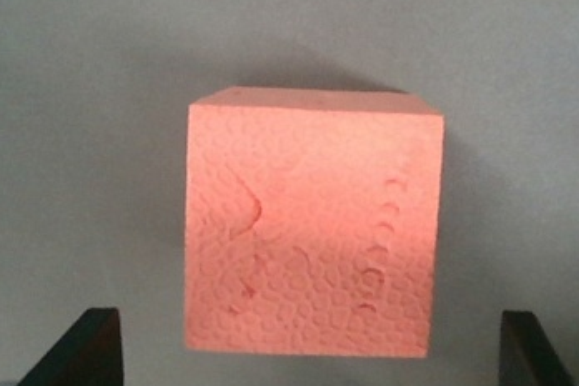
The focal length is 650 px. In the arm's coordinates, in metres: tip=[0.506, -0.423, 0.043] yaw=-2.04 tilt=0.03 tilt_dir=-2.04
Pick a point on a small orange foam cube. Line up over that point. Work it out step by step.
Small orange foam cube: at (313, 222)
Where the gripper would land: (310, 352)
Offset right in the picture ≈ 0.002 m
Offset up in the picture ≈ 0.037 m
Picture right, in the arm's axes = (cos(yaw), sin(yaw)) = (cos(-2.04), sin(-2.04)) = (-0.452, -0.892)
Picture up, in the arm's axes = (-sin(yaw), cos(yaw)) = (0.892, -0.452)
Move = offset right × picture right + offset up × picture up = 0.002 × (-0.452, -0.892) + 0.037 × (0.892, -0.452) = (0.032, -0.019) m
Target = tip + move = (0.506, -0.423) + (0.032, -0.019) = (0.538, -0.442) m
Length of the move = √(0.032² + (-0.019)²) = 0.037 m
Lined up already (within 0.02 m)? 0.037 ≥ 0.02, so no
